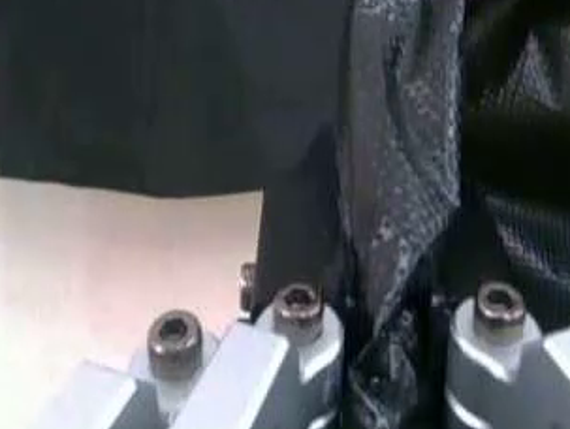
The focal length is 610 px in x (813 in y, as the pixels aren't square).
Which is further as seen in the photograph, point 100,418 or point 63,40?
point 63,40

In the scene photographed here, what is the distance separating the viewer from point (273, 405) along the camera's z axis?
0.08 m

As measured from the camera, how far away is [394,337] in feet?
0.32

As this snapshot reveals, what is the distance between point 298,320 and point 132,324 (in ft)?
1.13

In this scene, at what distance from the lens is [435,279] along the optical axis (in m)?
0.10

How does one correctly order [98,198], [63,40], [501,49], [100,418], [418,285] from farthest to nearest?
1. [98,198]
2. [63,40]
3. [501,49]
4. [418,285]
5. [100,418]

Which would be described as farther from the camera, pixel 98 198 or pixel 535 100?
pixel 98 198

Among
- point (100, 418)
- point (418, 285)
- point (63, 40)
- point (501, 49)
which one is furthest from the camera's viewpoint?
point (63, 40)

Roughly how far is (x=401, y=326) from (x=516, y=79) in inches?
2.44

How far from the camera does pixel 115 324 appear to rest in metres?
0.41

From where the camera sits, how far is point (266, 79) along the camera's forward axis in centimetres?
34.0

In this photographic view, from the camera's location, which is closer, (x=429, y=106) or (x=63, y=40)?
(x=429, y=106)

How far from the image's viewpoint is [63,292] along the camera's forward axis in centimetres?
39.0

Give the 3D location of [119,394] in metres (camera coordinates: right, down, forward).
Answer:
(-0.020, 0.017, 0.078)

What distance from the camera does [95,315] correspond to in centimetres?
40.5

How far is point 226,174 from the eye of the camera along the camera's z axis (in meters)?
0.35

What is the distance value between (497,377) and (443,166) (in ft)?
0.09

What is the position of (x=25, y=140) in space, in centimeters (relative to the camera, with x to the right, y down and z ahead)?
(-13.0, -2.8, 31.3)

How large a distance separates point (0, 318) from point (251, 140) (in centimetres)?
17.5

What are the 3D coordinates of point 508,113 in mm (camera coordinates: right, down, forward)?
(52, -17, 138)

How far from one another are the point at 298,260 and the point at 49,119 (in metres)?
0.24

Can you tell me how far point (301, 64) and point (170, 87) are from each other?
75 millimetres

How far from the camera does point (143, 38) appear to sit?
1.019 ft
